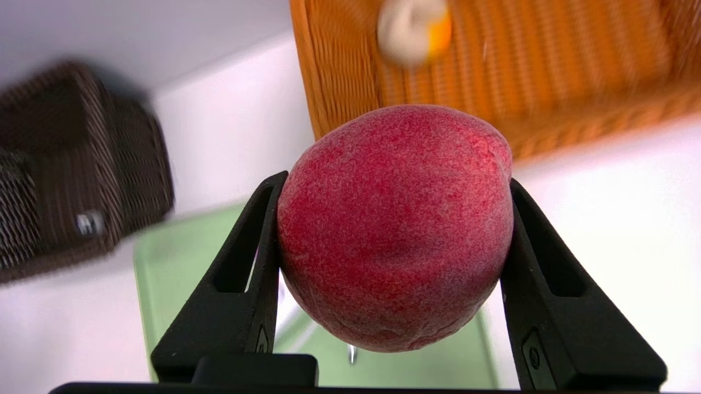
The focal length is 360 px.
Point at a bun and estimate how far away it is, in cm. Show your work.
Position in the image: (413, 27)
Opposite edges: (377, 34), (450, 34)
Apparent size = 450 - 377 = 73 px
Physical size ~ 6.2 cm
Distance = focal length * physical size / apparent size = 360 * 6.2 / 73 = 30.6 cm
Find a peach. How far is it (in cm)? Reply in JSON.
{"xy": [396, 224], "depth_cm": 8.3}
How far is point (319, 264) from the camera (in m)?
0.09
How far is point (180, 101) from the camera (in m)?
0.43
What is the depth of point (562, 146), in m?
0.22
